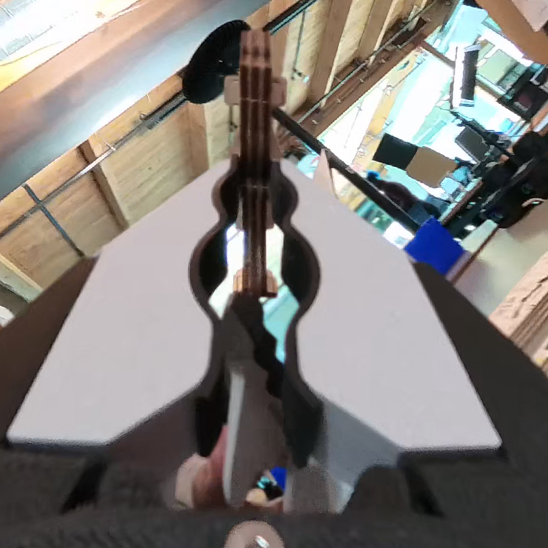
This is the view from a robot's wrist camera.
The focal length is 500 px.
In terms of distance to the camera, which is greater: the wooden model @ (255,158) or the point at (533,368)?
The wooden model @ (255,158)
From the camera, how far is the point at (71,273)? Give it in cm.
Approximately 9.0 cm
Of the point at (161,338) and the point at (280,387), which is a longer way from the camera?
The point at (280,387)
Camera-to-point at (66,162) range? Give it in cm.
Approximately 424.5 cm
